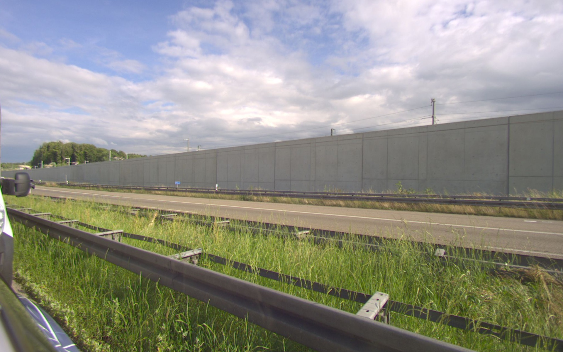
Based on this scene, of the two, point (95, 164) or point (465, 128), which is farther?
point (95, 164)

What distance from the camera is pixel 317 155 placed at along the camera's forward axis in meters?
28.4

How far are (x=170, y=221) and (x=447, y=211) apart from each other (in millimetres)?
14641

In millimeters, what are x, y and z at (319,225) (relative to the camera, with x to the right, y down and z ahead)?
(1524, 1763, 10491)

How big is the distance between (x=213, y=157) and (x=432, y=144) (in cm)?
2616

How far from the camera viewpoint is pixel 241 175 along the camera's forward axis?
1380 inches

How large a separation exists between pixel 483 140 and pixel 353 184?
9.93 m

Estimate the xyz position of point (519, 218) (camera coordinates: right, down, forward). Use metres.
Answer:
(11.20, 1.93, 13.52)

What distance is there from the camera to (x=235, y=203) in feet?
76.6

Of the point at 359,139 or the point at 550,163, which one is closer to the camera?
the point at 550,163

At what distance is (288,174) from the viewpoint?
30493mm

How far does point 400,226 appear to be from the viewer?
1036 centimetres

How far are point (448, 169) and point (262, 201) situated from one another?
14176 mm

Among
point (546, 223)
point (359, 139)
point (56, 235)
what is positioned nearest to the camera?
point (56, 235)

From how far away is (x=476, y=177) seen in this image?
66.1 feet

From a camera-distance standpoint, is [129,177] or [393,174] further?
[129,177]

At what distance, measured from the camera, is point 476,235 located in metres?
8.65

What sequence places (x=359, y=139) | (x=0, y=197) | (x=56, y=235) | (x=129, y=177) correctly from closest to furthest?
(x=0, y=197) < (x=56, y=235) < (x=359, y=139) < (x=129, y=177)

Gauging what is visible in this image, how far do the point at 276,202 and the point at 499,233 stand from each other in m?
15.9

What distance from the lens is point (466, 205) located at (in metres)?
15.3

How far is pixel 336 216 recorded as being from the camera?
13.5 meters

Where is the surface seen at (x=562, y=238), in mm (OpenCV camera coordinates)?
(8076, 1732, 8287)

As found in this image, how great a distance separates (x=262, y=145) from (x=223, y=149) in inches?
263
